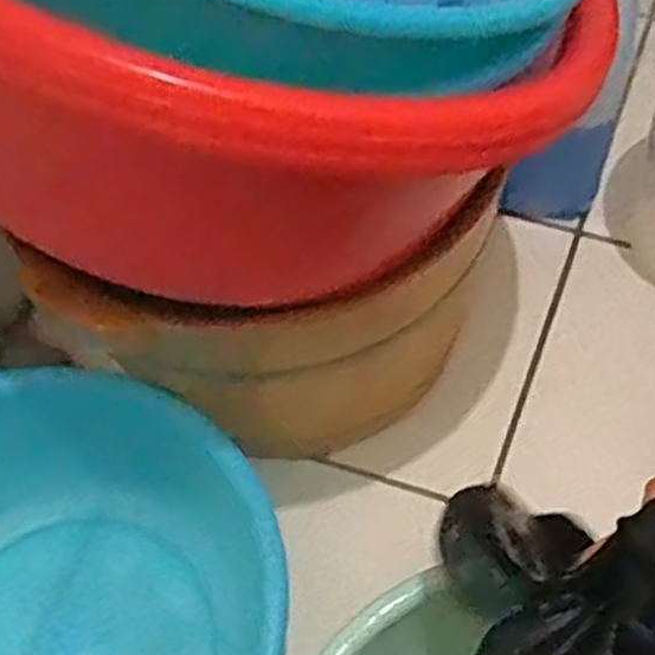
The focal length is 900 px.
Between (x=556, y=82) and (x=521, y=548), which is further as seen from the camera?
(x=556, y=82)

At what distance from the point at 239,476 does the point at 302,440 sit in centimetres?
14.0

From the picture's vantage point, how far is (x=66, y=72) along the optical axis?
38.8 cm

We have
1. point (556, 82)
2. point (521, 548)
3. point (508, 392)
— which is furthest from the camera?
point (508, 392)

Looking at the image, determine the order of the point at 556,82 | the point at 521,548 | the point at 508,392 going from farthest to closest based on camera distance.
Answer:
1. the point at 508,392
2. the point at 556,82
3. the point at 521,548

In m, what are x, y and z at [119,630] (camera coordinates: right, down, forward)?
(-0.167, 0.243, 0.707)

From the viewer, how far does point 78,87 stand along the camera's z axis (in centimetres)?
38.9

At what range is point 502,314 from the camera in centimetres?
84.8

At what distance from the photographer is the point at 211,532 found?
0.733 m

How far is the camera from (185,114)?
38.4 centimetres

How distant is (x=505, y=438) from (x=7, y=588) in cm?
43.3

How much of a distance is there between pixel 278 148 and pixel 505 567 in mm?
220

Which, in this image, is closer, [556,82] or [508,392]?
[556,82]

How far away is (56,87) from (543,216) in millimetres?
612

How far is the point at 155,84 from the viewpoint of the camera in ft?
1.258

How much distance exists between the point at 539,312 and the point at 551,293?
0.028 metres

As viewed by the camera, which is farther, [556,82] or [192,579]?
[192,579]

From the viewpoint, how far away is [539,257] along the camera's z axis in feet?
2.904

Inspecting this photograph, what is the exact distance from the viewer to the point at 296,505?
74.2cm

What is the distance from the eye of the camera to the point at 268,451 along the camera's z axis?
777 millimetres

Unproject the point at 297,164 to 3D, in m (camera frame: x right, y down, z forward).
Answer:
(-0.011, -0.065, 0.403)

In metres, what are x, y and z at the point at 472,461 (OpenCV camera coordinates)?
(0.129, 0.119, 0.786)

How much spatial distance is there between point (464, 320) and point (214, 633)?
14.50 inches
